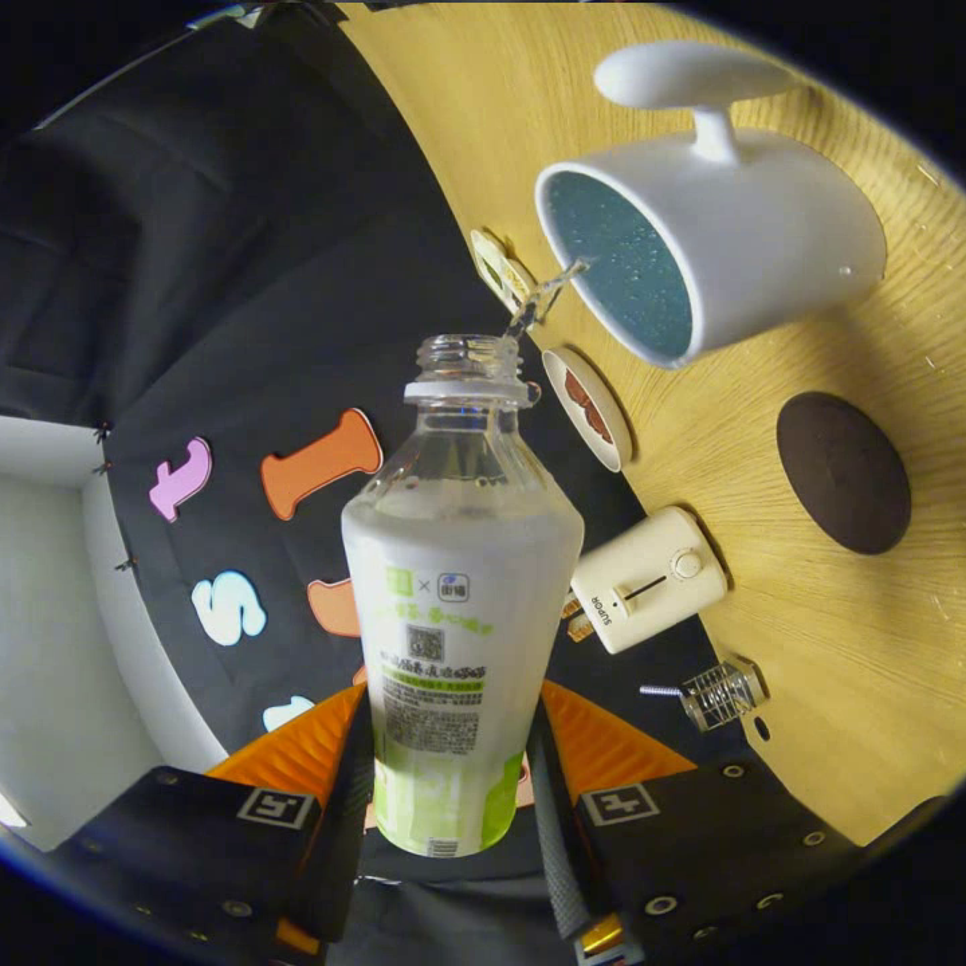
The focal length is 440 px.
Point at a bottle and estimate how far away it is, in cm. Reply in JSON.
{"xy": [460, 591], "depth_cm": 8.7}
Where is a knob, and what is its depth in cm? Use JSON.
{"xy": [687, 564], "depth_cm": 37.0}
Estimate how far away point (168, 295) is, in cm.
98.1
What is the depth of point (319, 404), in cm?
91.8
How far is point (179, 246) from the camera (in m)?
0.840
